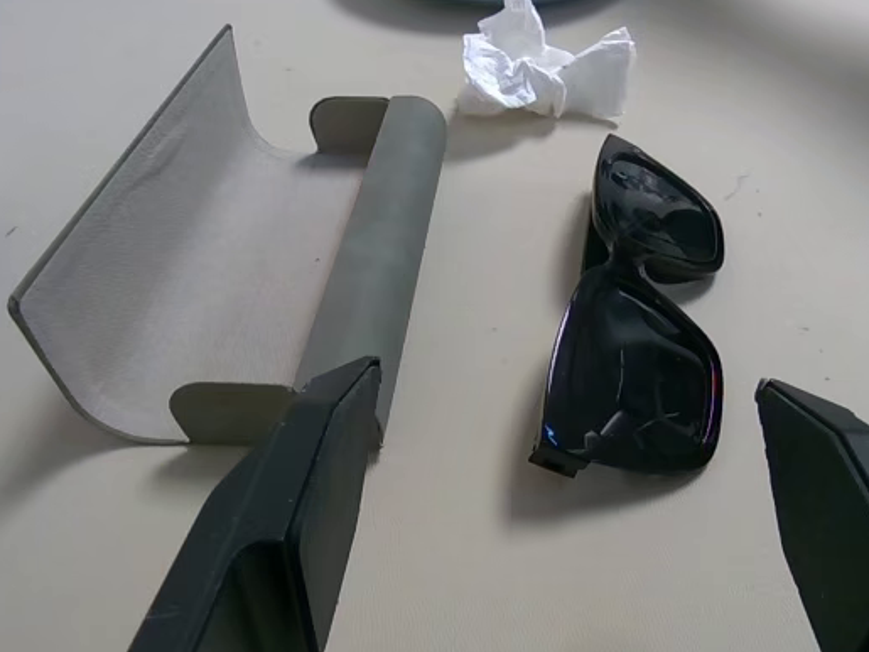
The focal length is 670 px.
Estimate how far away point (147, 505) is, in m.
0.183
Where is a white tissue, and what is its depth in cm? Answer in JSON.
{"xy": [517, 71], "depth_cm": 28.6}
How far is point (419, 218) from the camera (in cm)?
24.0
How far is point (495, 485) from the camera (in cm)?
18.5
